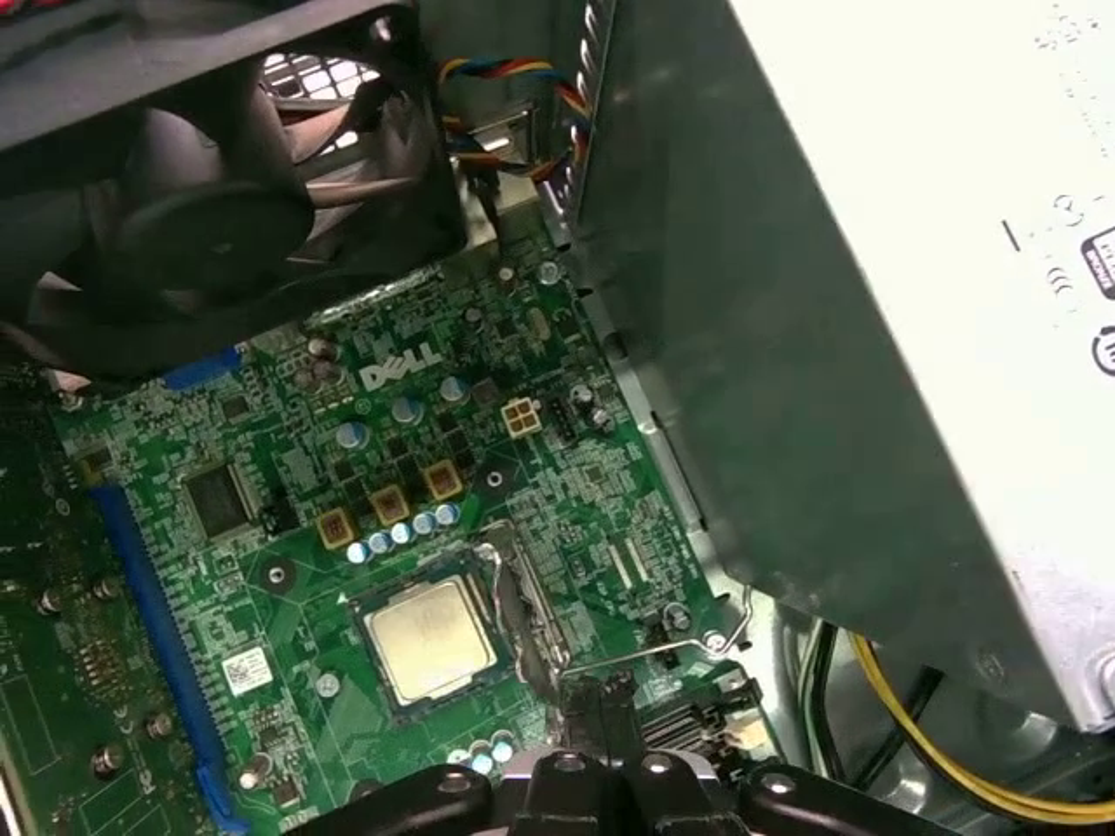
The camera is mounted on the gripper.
**Question:** Depth estimate for the small square silver-topped cpu, please. Report lengths in centimeters. Digits only.
**Answer:** 21.2

**Question:** Quick check: width of the small square silver-topped cpu (centimeters)? Digits only.
**Answer:** 3.3

**Question:** From the camera's point of view, which is nearer: the black fan or the white label seen at (246, 671)?
**Answer:** black fan

